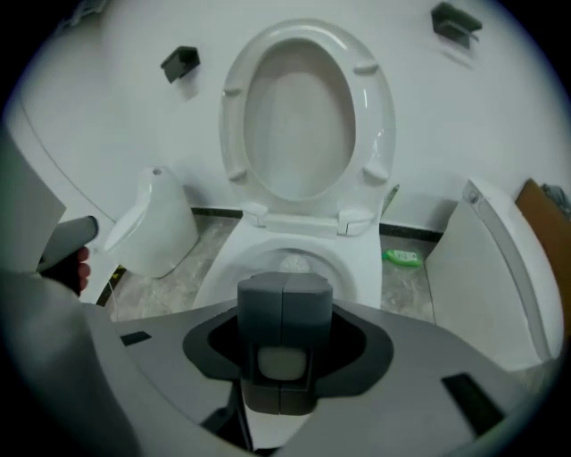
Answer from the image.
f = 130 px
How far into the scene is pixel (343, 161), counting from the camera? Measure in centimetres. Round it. 24 centimetres or so.
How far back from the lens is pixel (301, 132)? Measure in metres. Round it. About 0.24 metres.
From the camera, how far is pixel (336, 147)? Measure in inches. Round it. Looks like 9 inches.
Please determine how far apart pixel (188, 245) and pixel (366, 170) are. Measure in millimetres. Just about 1060 millimetres.
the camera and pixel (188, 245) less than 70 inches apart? yes
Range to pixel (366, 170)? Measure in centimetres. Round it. Maybe 20 centimetres.
